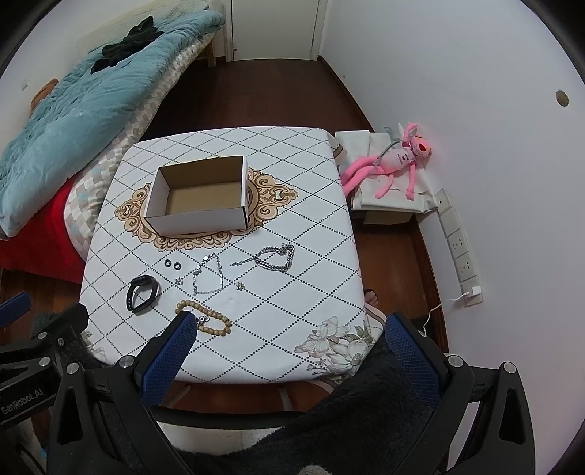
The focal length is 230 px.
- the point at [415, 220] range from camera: 89.8 cm
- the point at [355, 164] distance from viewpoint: 80.9 cm
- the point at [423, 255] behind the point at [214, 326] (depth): 52.3 cm
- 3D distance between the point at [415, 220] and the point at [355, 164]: 37.9 cm
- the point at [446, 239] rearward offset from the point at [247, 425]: 41.7 cm
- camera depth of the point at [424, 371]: 6.7 cm
